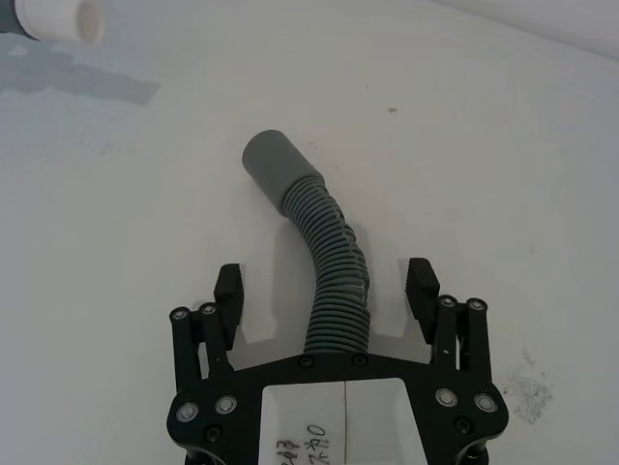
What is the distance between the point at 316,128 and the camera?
235 mm

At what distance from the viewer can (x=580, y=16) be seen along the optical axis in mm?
289

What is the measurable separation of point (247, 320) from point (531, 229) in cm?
15.2

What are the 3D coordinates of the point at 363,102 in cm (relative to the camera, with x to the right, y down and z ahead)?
(3.4, -8.4, 24.7)

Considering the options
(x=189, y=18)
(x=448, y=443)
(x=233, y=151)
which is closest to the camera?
(x=448, y=443)

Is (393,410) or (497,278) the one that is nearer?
(393,410)

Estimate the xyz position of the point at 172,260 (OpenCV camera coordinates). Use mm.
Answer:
(-67, 14, 185)

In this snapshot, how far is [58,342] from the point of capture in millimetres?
164

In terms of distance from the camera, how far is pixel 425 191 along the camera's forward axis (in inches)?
8.28

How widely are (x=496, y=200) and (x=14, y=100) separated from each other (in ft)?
1.00

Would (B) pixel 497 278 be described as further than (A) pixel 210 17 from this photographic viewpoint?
No

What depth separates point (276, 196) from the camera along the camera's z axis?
0.18 metres

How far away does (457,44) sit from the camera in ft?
0.92

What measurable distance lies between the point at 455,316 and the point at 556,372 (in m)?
0.06

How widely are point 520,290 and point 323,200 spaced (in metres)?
0.10

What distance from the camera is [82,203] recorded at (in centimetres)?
20.2

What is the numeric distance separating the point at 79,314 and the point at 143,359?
0.128 feet

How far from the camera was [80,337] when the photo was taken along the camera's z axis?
0.17 metres

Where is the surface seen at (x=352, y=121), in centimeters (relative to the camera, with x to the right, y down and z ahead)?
(2.6, -6.9, 23.8)

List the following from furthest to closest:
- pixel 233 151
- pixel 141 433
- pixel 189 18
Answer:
pixel 189 18 > pixel 233 151 > pixel 141 433

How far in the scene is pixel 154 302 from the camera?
0.17m

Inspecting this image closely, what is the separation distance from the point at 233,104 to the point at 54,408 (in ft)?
0.61

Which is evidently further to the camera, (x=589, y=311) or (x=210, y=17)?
(x=210, y=17)
